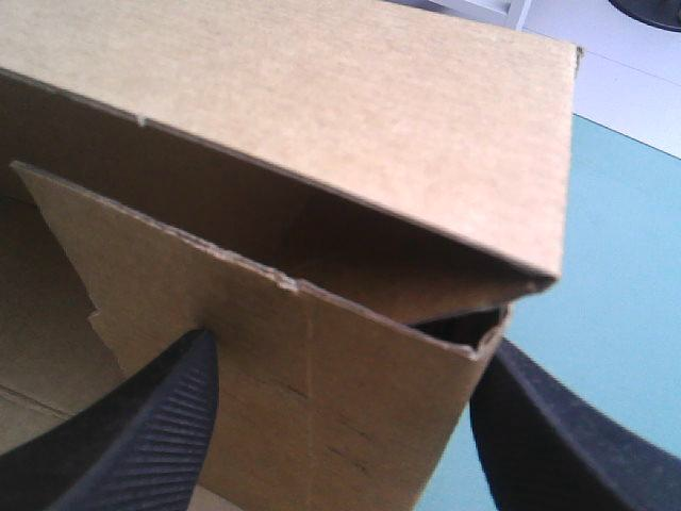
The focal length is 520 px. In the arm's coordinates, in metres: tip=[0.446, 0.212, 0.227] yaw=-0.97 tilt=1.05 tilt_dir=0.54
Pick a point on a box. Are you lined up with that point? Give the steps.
Box: pixel (322, 181)
Where the gripper would land if lowered straight down: (345, 369)
Gap right in the picture ≈ -0.010 m
Gap up in the picture ≈ 0.008 m
Picture right, in the arm's axes = (cos(yaw), sin(yaw)) = (cos(-0.97), sin(-0.97)) = (0.565, -0.825)
Picture up, in the arm's axes = (-sin(yaw), cos(yaw)) = (0.825, 0.565)
Move = gap right × picture right + gap up × picture up = -0.010 × (0.565, -0.825) + 0.008 × (0.825, 0.565) = (0.001, 0.013) m
Target = tip + move = (0.446, 0.212) + (0.001, 0.013) = (0.447, 0.225) m
Distance to move = √(0.001² + 0.013²) = 0.013 m
Lined up (within 0.02 m)? 0.013 < 0.02, so yes
